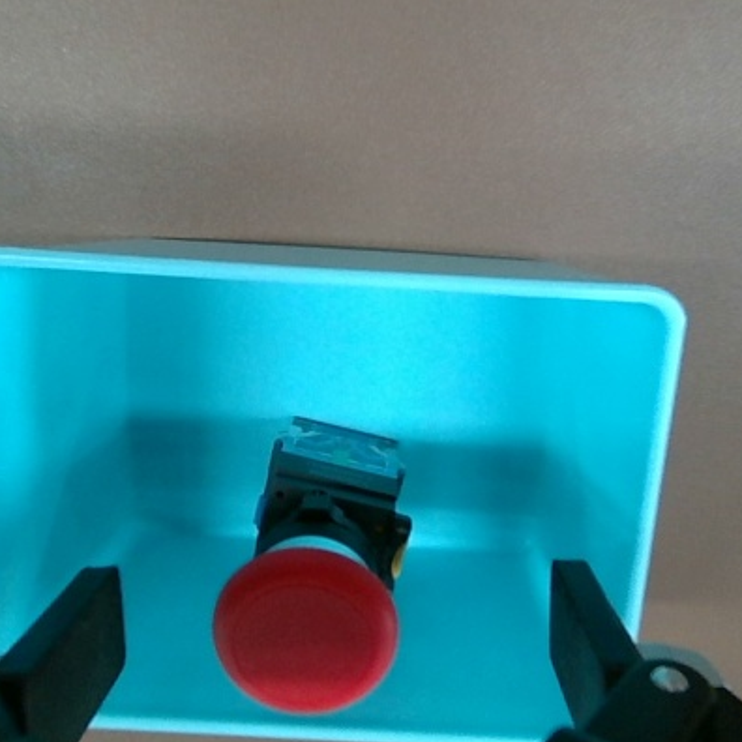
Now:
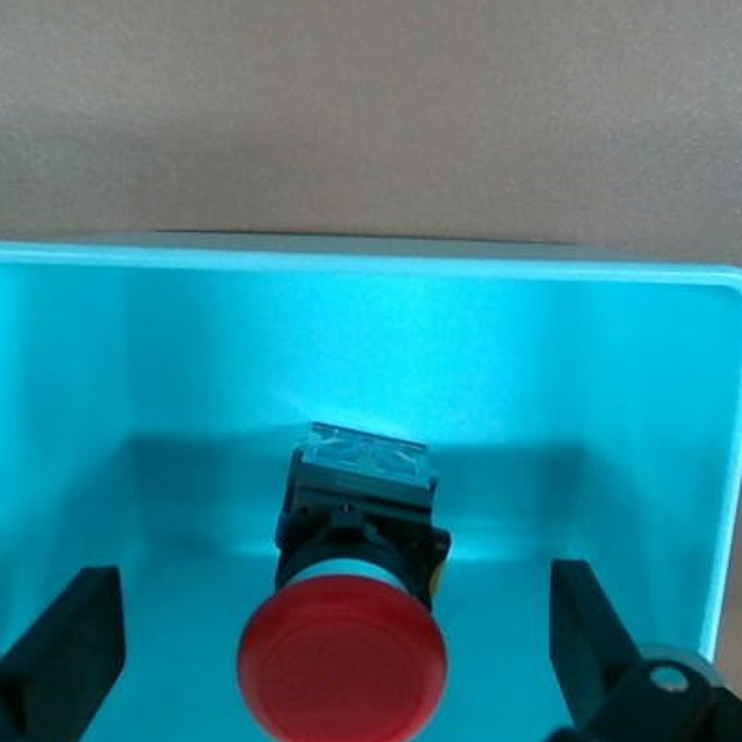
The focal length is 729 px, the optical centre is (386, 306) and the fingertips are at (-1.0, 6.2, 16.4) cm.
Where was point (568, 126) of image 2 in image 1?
[533, 153]
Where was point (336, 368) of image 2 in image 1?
[319, 367]
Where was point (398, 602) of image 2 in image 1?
[357, 575]
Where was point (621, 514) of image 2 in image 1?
[570, 509]
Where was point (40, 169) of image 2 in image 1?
[52, 179]
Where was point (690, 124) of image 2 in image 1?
[645, 153]
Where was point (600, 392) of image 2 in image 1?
[557, 397]
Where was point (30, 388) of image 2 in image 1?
[40, 377]
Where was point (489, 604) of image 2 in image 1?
[452, 587]
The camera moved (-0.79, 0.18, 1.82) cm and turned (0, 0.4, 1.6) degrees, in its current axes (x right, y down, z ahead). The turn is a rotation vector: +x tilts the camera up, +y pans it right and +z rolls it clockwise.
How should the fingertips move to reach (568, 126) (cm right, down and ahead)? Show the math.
In image 1: (533, 153)
Lens distortion: small
Corrected for the turn = (533, 153) rotated by (0, -0.4, -1.6) degrees = (523, 149)
Parallax in x = 523 − 568 = -45 px
Pixels from centre = 523 − 386 = 137 px
Depth = (focal length × move right − pixels from centre × move ahead) ÷ parallax = (729 × (-0.79) − 137 × 1.82) ÷ (-45) = (-575.91 − 249.34) ÷ (-45) = -825.25 ÷ (-45) = 18.3 cm
Right of the camera = (x − centre x) × depth ÷ focal length = (568 − 386) × 18.3 ÷ 729 = 4.6 cm
Down from the camera = (y − centre y) × depth ÷ focal length = (126 − 306) × 18.3 ÷ 729 = -4.5 cm
From the fingertips = (right, down, depth) − fingertips = (4.6, -4.5, 18.3) − (-1.0, 6.2, 16.4) = (5.6, -10.7, 1.9) cm
Between the fingers? no
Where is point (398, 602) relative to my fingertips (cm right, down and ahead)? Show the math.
In image 1: (357, 575)
Lens distortion: small
Corrected for the turn = (357, 575) rotated by (0, -0.4, -1.6) degrees = (359, 576)
Parallax in x = 359 − 398 = -39 px
Pixels from centre = 359 − 386 = -27 px
Depth = (focal length × move right − pixels from centre × move ahead) ÷ parallax = (729 × (-0.79) − (-27) × 1.82) ÷ (-39) = (-575.91 − (-49.14)) ÷ (-39) = -526.77 ÷ (-39) = 13.5 cm
Right of the camera = (x − centre x) × depth ÷ focal length = (398 − 386) × 13.5 ÷ 729 = 0.2 cm
Down from the camera = (y − centre y) × depth ÷ focal length = (602 − 306) × 13.5 ÷ 729 = 5.5 cm
From the fingertips = (right, down, depth) − fingertips = (0.2, 5.5, 13.5) − (-1.0, 6.2, 16.4) = (1.2, -0.7, -2.9) cm
Between the fingers? maybe
